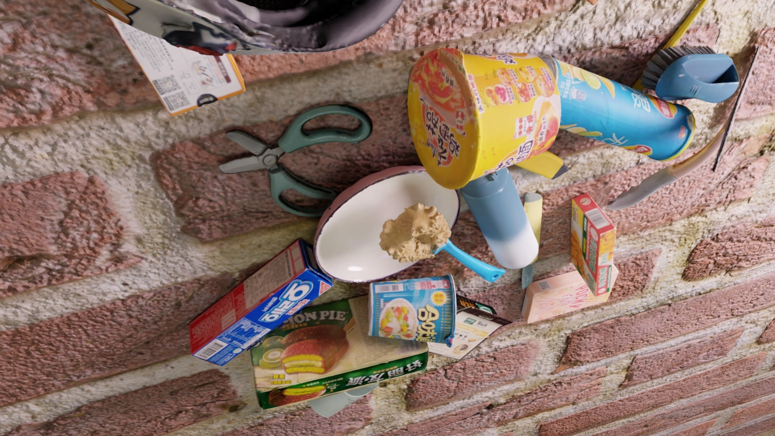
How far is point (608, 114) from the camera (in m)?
0.600
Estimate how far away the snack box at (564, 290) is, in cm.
94.9
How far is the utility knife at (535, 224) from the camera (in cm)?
83.1
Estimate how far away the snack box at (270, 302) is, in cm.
72.3
